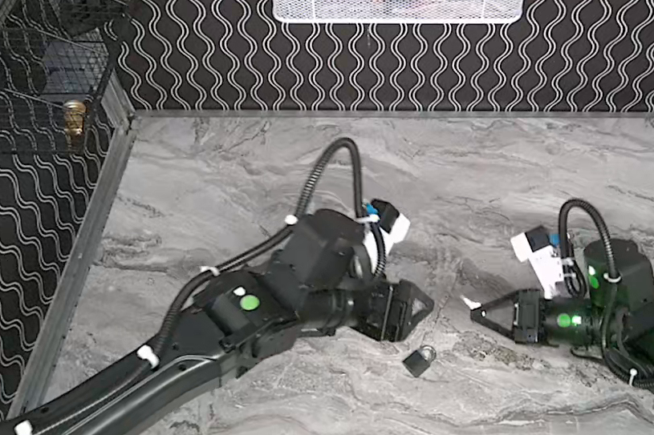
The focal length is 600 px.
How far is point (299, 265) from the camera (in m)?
0.56
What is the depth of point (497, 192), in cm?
110.4
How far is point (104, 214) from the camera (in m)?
1.09
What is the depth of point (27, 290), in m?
0.93
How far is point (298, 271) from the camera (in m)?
0.56
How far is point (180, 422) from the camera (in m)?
0.85
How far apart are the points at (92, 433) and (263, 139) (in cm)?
79.9
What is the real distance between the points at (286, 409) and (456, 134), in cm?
60.8
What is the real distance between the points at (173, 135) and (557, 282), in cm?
81.9
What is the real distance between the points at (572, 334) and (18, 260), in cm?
80.4
